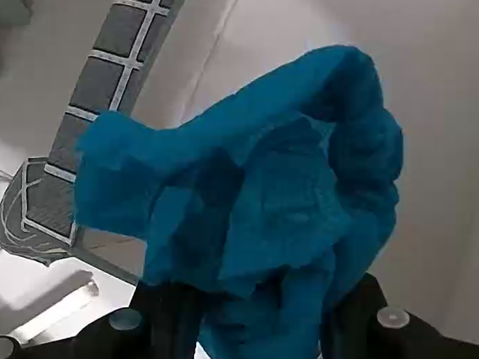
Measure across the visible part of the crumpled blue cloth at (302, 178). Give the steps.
Actual span ~ 6.0 cm
Endpoints: (181, 284), (385, 107)
Apparent span = sqrt((385 - 181)**2 + (284 - 107)**2) = 270 px
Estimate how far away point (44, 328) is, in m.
0.69
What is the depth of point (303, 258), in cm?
7.8
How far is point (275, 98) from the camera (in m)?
0.09
